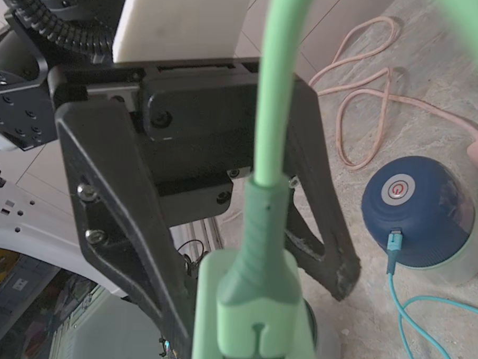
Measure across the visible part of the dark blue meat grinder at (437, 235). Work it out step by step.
Real size ≈ 12.7 cm
Endpoints: (382, 167), (471, 277)
Size in the image = √((471 − 382)² + (277 − 167)²) = 141 px
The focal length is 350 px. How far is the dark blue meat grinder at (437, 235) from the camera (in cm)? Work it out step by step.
Distance = focal length × real size ÷ size in the image = 350 × 12.7 ÷ 141 = 31.5 cm
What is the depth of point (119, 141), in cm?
13.1
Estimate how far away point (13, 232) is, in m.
0.400
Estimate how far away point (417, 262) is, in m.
0.312
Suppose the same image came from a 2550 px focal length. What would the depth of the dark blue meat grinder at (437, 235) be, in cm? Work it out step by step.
Distance = focal length × real size ÷ size in the image = 2550 × 12.7 ÷ 141 = 229.7 cm
